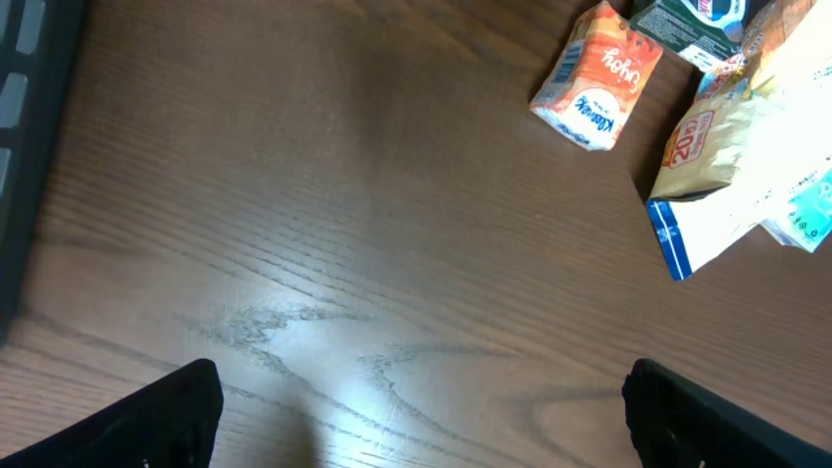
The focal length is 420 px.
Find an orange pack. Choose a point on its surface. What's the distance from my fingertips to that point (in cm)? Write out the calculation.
Where the fingertips would meet: pixel (414, 384), depth ≈ 9.5 cm
Orange pack: pixel (585, 99), depth ≈ 24.6 cm
Ahead = object depth − fingertip depth = 24.6 − 9.5 = 15.1 cm
Right of the fingertips ≈ 9.9 cm
Down from the fingertips ≈ -11.3 cm
Total distance = √(ahead² + right² + down²) = √(15.1² + 9.9² + (-11.3)²) = 21.3 cm
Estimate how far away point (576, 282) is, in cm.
30.2
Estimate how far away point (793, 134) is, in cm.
25.4
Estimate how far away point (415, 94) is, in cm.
26.6
